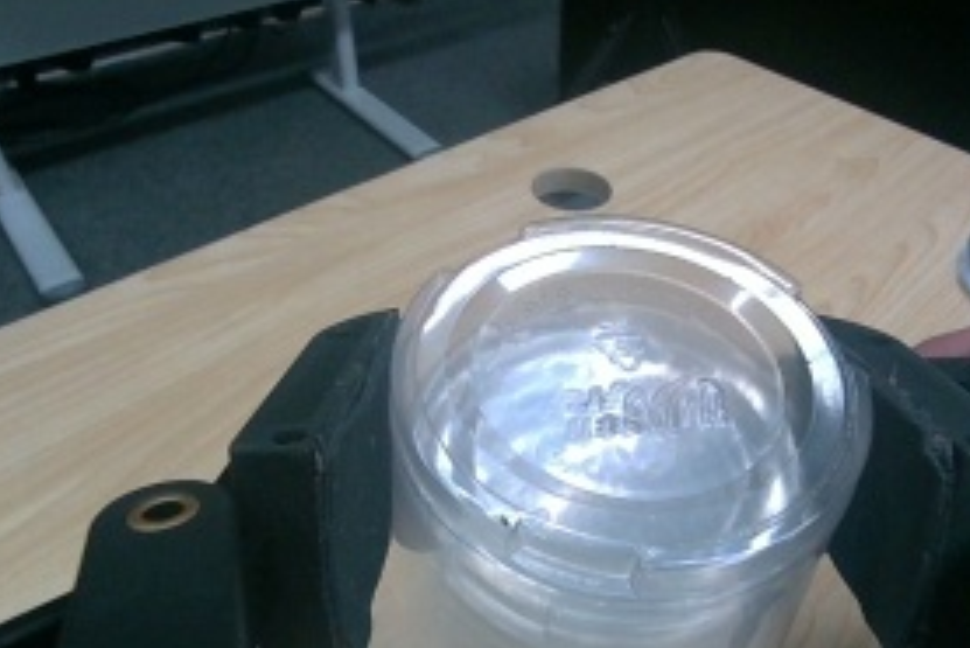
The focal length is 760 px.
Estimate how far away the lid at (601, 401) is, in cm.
8.7
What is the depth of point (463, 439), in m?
0.084
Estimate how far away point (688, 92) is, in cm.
57.5
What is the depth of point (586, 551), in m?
0.076
